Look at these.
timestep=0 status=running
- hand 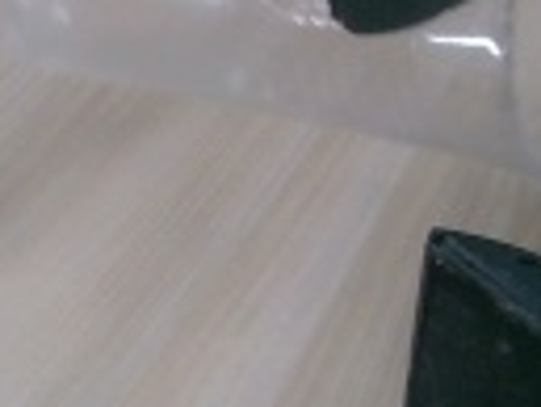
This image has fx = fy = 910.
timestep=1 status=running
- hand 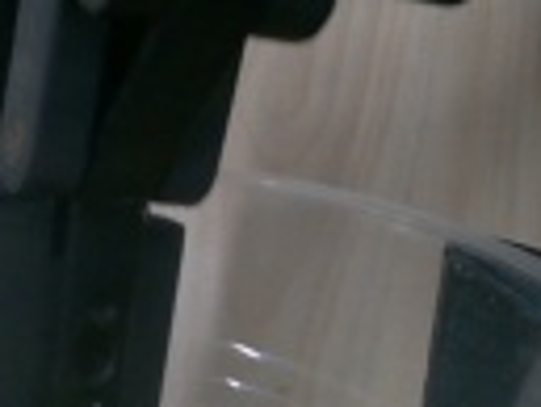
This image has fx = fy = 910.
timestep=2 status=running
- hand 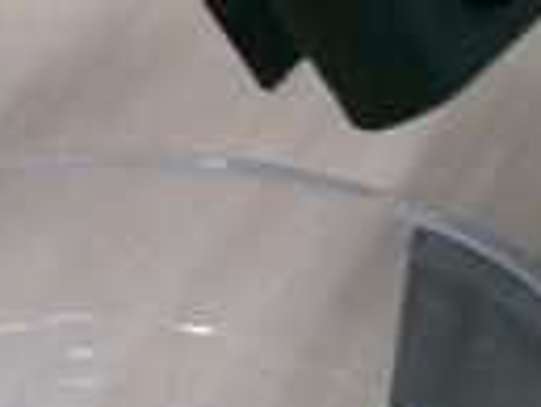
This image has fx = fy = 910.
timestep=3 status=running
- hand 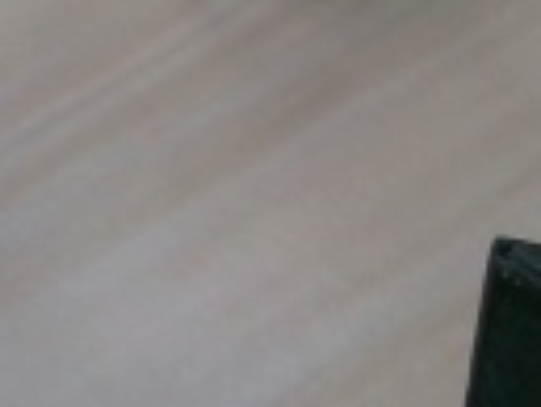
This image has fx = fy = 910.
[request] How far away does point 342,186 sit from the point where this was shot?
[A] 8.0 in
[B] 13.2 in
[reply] A
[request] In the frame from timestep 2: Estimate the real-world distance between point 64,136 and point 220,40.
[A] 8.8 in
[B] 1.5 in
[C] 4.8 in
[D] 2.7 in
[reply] D
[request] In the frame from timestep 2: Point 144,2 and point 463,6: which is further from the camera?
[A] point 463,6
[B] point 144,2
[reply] B
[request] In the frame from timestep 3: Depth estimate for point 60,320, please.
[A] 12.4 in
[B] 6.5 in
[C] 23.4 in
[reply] B
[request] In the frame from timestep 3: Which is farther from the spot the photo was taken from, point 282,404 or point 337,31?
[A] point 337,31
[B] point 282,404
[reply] A
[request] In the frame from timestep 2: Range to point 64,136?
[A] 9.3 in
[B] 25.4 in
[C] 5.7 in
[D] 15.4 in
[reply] A
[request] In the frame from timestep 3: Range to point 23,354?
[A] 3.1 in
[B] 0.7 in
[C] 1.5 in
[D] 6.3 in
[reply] D
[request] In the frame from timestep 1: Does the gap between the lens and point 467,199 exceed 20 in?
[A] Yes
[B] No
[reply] B
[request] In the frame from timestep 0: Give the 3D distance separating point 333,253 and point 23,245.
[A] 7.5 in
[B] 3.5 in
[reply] B
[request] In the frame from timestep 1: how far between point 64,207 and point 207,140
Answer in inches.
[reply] 0.6 in
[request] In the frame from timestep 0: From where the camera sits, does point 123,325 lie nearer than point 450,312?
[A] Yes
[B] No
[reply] B
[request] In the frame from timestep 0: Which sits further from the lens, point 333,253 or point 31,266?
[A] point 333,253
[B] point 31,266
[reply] A
